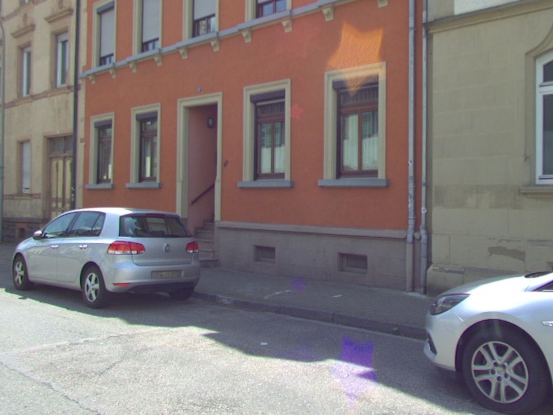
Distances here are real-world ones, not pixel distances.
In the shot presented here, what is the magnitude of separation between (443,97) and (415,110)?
59 cm

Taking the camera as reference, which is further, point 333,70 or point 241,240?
point 241,240

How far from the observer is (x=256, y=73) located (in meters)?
11.7

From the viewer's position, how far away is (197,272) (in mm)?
8691

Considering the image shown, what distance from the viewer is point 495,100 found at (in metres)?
7.92

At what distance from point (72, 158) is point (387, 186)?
11172 millimetres

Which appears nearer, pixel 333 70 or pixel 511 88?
pixel 511 88

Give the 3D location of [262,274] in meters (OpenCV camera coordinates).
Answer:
(-0.28, 1.33, 11.47)

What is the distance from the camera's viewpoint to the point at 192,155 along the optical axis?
44.9 ft

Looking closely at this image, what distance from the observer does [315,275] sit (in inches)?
415

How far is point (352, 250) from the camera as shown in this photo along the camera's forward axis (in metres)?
9.93

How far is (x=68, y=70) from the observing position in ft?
57.6

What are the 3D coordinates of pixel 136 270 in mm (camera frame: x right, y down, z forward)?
(-1973, 867, 7957)

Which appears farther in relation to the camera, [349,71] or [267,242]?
[267,242]

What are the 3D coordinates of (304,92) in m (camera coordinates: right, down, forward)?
(0.54, -2.17, 10.78)

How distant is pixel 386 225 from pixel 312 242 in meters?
1.65

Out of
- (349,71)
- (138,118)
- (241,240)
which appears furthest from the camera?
(138,118)

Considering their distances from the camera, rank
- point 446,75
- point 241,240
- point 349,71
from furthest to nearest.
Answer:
point 241,240 > point 349,71 > point 446,75

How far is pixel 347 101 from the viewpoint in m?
10.7

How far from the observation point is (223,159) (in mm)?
12432

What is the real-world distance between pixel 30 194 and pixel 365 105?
13.8 metres

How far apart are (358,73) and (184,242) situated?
424 centimetres

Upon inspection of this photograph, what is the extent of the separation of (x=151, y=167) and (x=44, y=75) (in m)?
6.90
